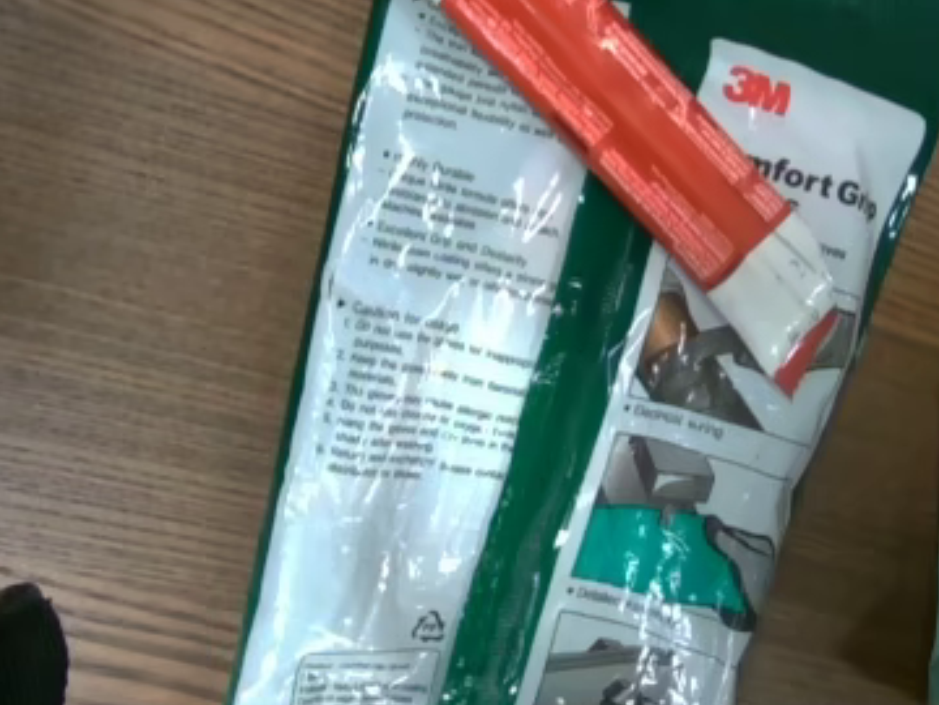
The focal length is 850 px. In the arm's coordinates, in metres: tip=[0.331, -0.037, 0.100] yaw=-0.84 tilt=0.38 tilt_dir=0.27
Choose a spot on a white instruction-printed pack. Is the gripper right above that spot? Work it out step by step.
White instruction-printed pack: pixel (549, 447)
Going straight down, the gripper lands at: (461, 428)
Gap right in the image ≈ 0.021 m
Gap up in the image ≈ -0.005 m
Image right, in the arm's axes = (cos(yaw), sin(yaw)) = (cos(-0.84), sin(-0.84)) = (0.667, -0.745)
Image up, in the arm's axes = (-sin(yaw), cos(yaw)) = (0.745, 0.667)
Move = gap right · image right + gap up · image up = 0.021 · (0.667, -0.745) + (-0.005) · (0.745, 0.667) = (0.010, -0.019) m
New position = tip + move = (0.331, -0.037) + (0.010, -0.019) = (0.341, -0.056) m
Length of the move = √(0.010² + (-0.019)²) = 0.021 m
Lined up (within 0.02 m)? 0.021 ≥ 0.02, so no
